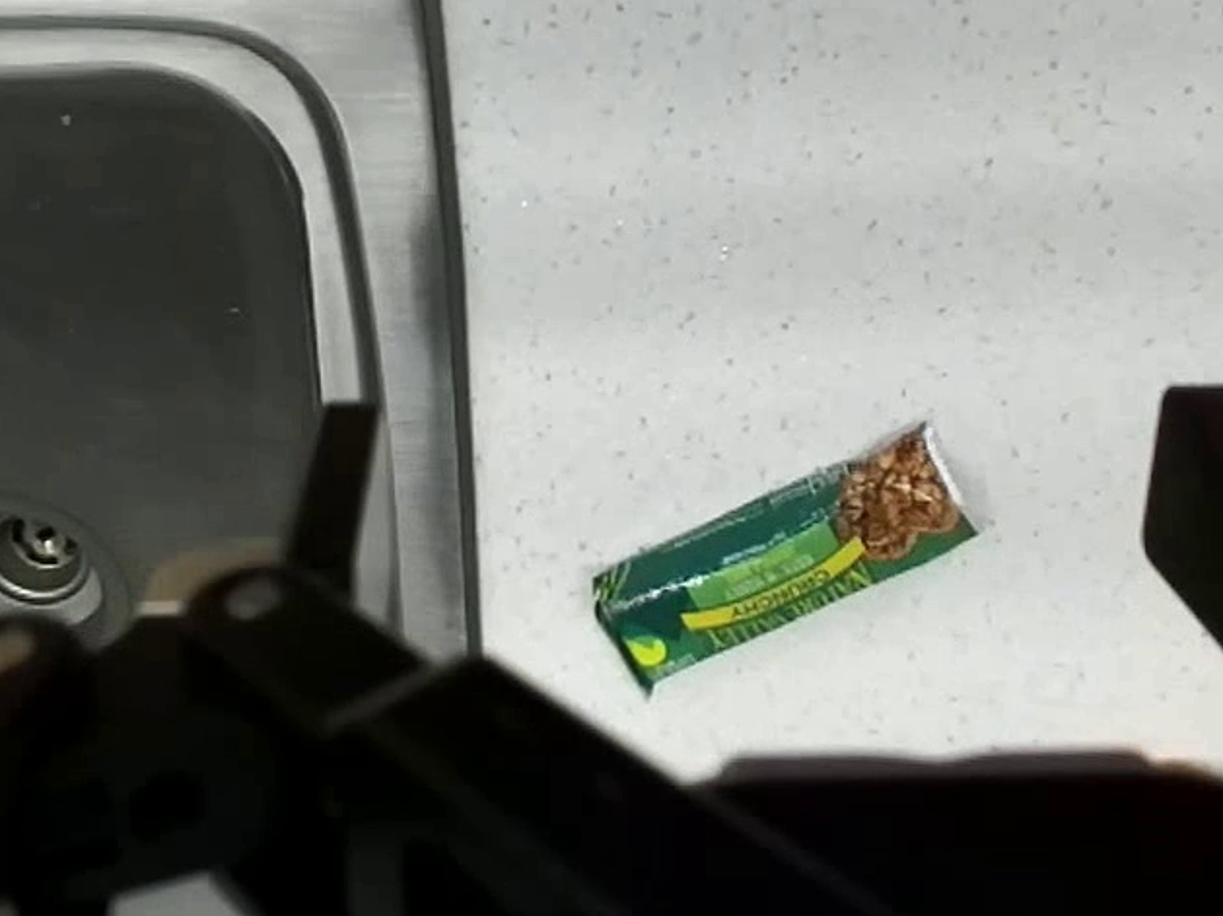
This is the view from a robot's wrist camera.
So how long's the green packet?
1) 0.043 m
2) 0.130 m
3) 0.075 m

2) 0.130 m

Does a 0.1 m opening suffice to grasp the green packet across its width?
1) Yes
2) No

1) Yes

What's the depth to the green packet?
1) 1.773 m
2) 0.473 m
3) 0.916 m

2) 0.473 m

